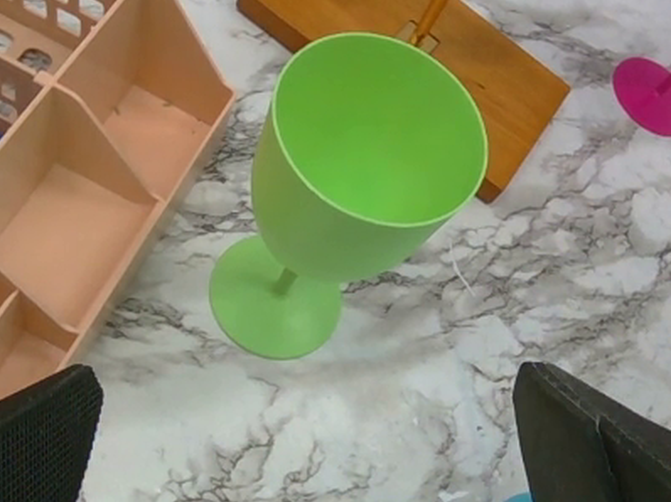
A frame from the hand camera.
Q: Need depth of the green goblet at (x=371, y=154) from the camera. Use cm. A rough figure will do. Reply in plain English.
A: Looking through the camera, the green goblet at (x=371, y=154) is about 33 centimetres away.
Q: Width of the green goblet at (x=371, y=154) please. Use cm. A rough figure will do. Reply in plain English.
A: The estimated width of the green goblet at (x=371, y=154) is 7 centimetres.
